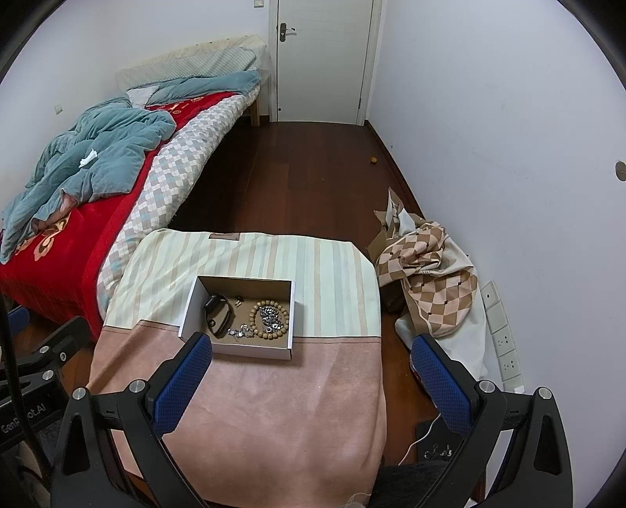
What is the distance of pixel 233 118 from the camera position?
1.138 m

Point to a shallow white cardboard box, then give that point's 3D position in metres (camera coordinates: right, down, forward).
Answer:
[187,308], at (-0.203, 0.071, 0.355)

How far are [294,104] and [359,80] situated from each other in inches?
26.07

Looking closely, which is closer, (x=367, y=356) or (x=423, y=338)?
(x=423, y=338)

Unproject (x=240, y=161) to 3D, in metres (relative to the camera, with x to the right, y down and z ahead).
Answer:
(-0.502, -0.745, 1.559)

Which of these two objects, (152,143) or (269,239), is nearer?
(269,239)

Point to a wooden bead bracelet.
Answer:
[271,319]

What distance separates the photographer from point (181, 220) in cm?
118.0

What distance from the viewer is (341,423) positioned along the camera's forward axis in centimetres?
32.6

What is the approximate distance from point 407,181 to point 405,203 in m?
0.147

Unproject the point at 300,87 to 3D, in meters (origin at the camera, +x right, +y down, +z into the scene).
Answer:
(-0.095, -1.617, 1.759)

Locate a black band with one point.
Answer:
(218, 313)

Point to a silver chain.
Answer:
(240, 333)

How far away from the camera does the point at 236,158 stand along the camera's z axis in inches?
62.34

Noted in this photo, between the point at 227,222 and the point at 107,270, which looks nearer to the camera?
the point at 107,270

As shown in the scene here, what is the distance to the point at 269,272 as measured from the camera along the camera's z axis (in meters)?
0.488

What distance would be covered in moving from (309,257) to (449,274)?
53.3cm

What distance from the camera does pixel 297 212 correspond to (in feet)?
4.132

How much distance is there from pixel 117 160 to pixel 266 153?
47.78 inches

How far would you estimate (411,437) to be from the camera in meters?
0.629

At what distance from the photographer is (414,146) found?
3.968 feet
